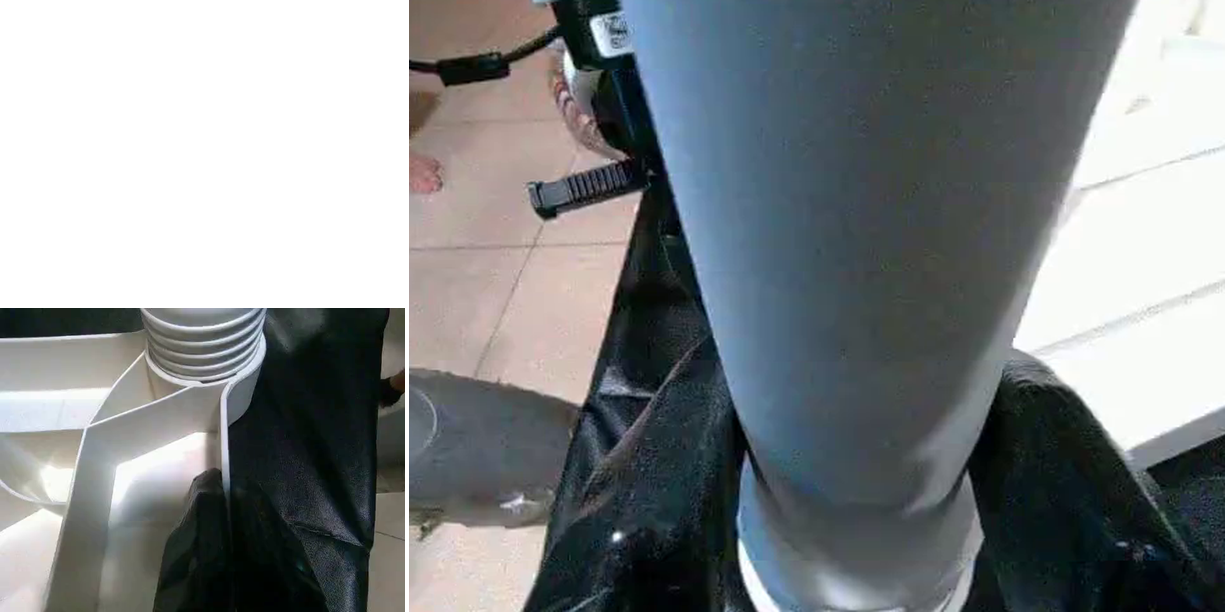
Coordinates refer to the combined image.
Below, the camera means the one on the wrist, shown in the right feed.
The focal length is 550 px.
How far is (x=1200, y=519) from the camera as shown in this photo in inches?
6.86

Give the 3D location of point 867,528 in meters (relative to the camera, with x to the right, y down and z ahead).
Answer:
(0.008, 0.037, 0.091)

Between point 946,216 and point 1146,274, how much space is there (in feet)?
0.659

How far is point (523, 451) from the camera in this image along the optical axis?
0.533 metres

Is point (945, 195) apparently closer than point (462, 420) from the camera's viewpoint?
Yes

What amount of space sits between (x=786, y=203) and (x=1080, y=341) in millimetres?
185

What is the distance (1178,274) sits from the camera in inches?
8.40

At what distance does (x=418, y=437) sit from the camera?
0.431 meters

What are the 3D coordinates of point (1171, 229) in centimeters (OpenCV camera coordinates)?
(14.5, -3.1, 22.7)

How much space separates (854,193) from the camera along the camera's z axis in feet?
0.161

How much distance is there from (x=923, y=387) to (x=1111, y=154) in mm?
241

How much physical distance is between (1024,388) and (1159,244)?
0.179 m

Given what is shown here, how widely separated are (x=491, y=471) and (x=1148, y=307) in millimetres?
530

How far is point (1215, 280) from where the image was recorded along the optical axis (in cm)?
21.0

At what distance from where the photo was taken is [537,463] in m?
0.549

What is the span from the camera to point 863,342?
6.1cm

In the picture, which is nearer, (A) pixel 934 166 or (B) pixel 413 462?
(A) pixel 934 166

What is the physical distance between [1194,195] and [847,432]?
238 mm

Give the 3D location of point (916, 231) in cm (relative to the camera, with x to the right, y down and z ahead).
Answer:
(0.9, -0.7, 5.2)

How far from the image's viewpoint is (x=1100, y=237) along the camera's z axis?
0.229 meters
